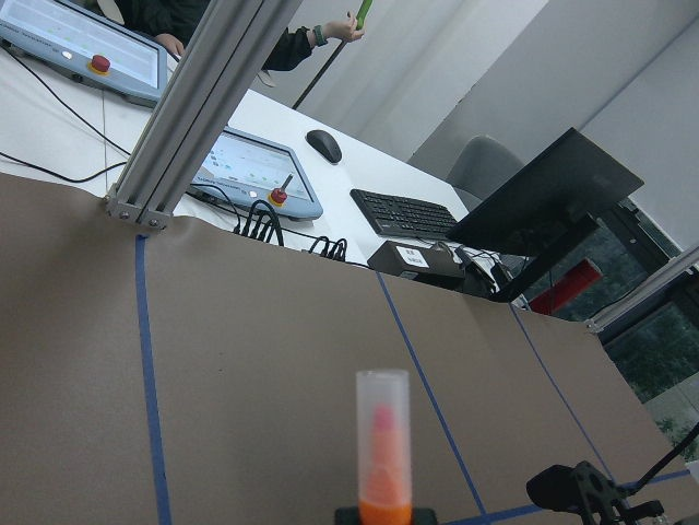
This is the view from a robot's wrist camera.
The spot at pixel (28,415) sits 0.380 meters from the camera.
The distance from the camera to the spot at pixel (384,181) is 1.435 meters.
From the viewpoint, the spot at pixel (388,114) is farther than the spot at pixel (324,357) by approximately 1.996 meters.
The distance separating the spot at pixel (438,428) and the spot at pixel (388,114) is roughly 2.191 meters.
